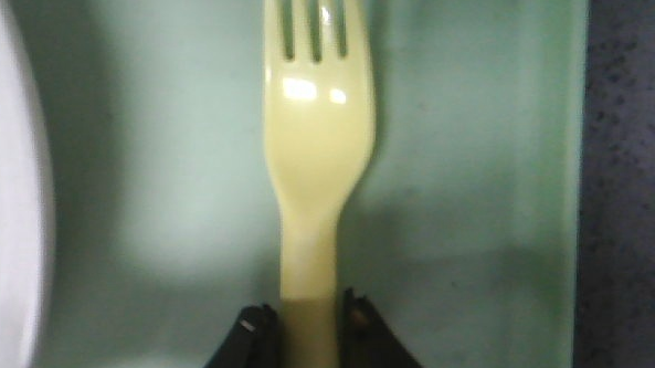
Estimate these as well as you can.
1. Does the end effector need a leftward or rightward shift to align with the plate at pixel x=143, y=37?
Left
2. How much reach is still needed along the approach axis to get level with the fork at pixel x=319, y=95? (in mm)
Approx. 17 millimetres
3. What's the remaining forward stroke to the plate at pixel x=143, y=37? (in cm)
Approx. 3.1 centimetres
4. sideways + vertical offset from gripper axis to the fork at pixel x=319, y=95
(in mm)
Right by 1 millimetre, up by 51 millimetres
